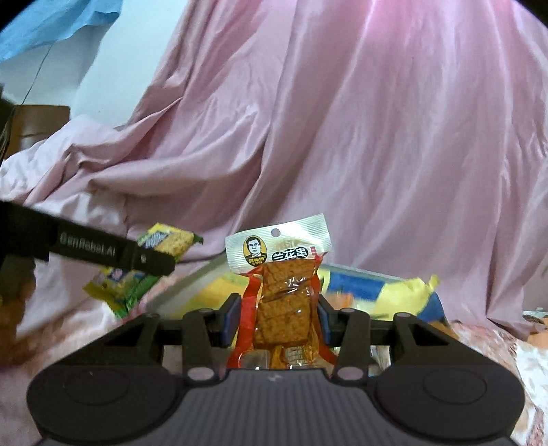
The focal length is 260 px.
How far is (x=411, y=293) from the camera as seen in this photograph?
35.4 cm

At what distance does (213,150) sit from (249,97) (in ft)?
0.613

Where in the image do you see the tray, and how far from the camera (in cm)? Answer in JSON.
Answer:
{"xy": [184, 292], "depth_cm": 31.8}

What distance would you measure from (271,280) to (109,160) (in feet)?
1.572

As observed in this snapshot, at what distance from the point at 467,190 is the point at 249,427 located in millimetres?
534

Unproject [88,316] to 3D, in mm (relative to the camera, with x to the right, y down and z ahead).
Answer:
(-296, 143, 302)

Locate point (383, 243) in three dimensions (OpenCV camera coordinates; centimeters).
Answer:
(20.4, 3.6, 44.2)

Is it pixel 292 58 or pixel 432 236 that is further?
pixel 432 236

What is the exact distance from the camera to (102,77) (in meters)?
0.811

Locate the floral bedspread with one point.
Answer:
(496, 343)

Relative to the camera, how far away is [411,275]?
45.5 cm

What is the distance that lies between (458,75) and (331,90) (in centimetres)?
26.9

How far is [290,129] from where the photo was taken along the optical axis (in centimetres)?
41.4

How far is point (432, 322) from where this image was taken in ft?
0.869

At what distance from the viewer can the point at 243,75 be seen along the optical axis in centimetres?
49.1

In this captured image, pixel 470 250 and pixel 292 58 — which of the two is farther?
pixel 470 250

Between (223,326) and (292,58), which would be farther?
(292,58)

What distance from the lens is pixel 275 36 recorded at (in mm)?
461

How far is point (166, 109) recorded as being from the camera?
0.450 m
